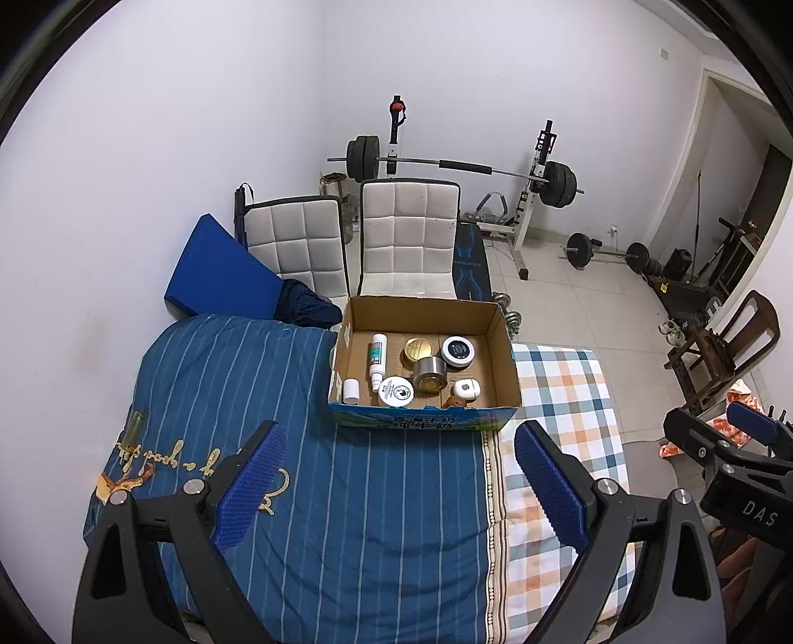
How is the small white cylinder positioned relative to the camera? Give its x, y, z in cm, where the axes are x right, y up, z backward.
(-9.2, -11.0, -59.6)

How many cm is the black-topped jar from the camera along each axis? The axes are x right, y up, z backward; give signed x, y, z.
(13.2, -3.2, -67.1)

Determine the vector, in cm, from the camera's origin to the white tube, with components along x right, y up, z backward.
(-4.2, -4.8, -64.5)

How is the white round lid positioned relative to the camera? Give its x, y, z in cm, where the axes are x right, y up, z backward.
(-0.5, -10.8, -58.9)

